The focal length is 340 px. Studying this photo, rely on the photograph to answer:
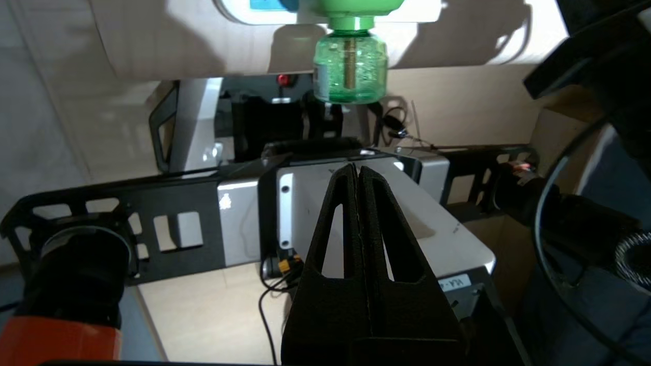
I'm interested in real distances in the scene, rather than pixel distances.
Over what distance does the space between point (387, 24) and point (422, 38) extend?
42 millimetres

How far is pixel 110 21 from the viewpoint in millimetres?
227

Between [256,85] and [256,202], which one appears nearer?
[256,202]

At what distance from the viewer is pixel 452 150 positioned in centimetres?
56.0

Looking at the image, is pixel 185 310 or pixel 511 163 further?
pixel 185 310

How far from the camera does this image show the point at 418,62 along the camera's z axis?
1.088 feet

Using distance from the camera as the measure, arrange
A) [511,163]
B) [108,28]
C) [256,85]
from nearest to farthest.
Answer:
1. [108,28]
2. [511,163]
3. [256,85]

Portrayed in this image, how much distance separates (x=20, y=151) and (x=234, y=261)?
34.89 inches

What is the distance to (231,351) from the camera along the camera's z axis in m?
1.613

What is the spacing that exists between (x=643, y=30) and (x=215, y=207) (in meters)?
0.429

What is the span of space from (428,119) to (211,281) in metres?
1.097

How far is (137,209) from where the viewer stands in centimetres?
41.5

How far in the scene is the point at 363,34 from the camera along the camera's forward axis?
200mm

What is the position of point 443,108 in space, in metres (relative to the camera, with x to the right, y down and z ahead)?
(0.472, -0.297, 1.362)

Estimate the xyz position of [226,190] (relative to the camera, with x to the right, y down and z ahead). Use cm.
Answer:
(-12.7, 1.1, 43.8)

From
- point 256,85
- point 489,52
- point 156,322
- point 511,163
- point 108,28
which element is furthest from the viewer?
point 156,322

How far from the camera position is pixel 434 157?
539 mm

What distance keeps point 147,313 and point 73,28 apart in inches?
40.00

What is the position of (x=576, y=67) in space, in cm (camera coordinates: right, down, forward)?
(17.0, -7.8, 22.9)

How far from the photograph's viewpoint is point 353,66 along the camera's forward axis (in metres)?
0.199

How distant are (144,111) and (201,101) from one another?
436mm

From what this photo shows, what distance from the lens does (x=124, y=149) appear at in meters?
1.042

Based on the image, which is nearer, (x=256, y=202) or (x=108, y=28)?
(x=108, y=28)
